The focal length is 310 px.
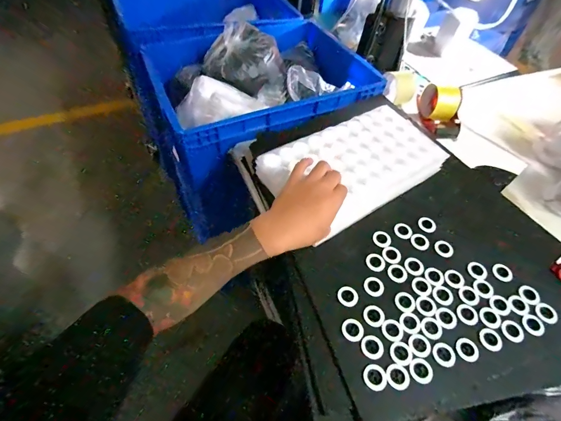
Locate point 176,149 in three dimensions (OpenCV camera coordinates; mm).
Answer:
(-213, -125, 628)

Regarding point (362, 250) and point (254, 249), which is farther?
point (362, 250)

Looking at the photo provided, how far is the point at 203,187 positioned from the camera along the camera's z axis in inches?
28.27

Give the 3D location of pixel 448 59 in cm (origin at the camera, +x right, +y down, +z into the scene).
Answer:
(58.5, -52.5, 107.3)

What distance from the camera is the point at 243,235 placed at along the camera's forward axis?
37.9 centimetres

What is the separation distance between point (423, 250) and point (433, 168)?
16.0 cm

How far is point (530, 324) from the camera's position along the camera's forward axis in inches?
17.12

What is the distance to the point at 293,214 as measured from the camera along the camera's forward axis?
385mm

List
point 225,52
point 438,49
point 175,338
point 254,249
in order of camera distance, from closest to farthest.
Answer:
point 254,249, point 175,338, point 225,52, point 438,49

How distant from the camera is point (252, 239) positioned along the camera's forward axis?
374mm

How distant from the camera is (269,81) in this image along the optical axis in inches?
30.98

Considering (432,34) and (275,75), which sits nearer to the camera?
(275,75)

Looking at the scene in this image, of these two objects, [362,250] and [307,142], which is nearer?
[362,250]

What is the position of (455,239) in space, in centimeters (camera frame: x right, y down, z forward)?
(29.2, 4.8, 51.4)

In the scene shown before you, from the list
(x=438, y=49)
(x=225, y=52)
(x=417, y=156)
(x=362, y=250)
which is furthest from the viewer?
(x=438, y=49)

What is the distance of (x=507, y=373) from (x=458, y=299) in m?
0.102

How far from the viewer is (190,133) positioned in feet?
2.044

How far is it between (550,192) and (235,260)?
72.1cm

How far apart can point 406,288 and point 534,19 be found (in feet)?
8.339

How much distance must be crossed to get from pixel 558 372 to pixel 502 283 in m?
0.124

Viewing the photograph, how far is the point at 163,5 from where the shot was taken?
1252mm

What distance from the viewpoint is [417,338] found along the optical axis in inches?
16.28

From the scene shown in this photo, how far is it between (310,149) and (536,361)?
440 mm
